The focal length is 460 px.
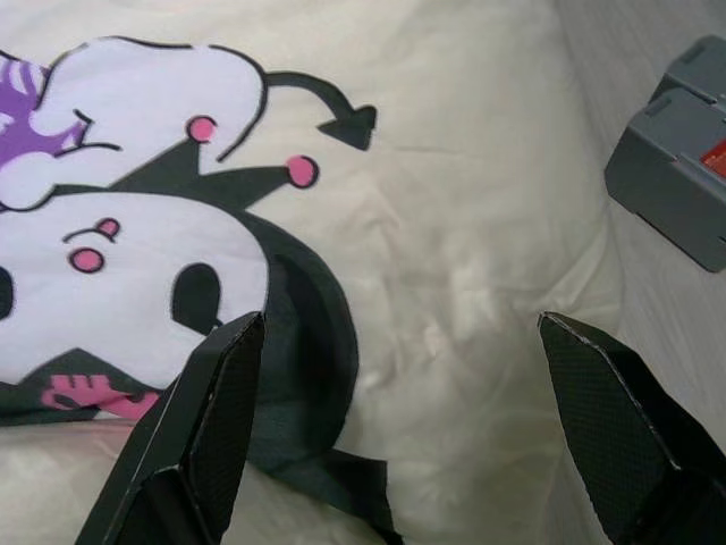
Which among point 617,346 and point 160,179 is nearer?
point 617,346

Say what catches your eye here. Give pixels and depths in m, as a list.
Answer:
- grey box [681, 159]: 0.496 m

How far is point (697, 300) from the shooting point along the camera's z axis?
1.750 ft

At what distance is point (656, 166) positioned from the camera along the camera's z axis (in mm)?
527

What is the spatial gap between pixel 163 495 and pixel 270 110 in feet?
0.41

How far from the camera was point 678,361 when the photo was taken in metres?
0.51

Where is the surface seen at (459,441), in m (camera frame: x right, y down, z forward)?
(0.033, 0.060, 0.160)

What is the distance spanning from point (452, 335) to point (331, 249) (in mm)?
51

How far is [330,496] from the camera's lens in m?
0.15

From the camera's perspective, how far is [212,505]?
0.07 meters

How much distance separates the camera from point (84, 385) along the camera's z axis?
13.7 centimetres

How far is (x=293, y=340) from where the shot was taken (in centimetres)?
14.6

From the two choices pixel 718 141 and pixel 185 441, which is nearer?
pixel 185 441

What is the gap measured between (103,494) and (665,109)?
2.044ft

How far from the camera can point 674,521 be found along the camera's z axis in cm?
6.9

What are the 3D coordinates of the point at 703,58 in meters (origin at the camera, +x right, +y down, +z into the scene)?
(0.397, -0.246, 0.534)

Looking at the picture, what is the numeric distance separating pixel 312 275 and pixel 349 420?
0.05 m

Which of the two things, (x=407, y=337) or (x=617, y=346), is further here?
(x=407, y=337)
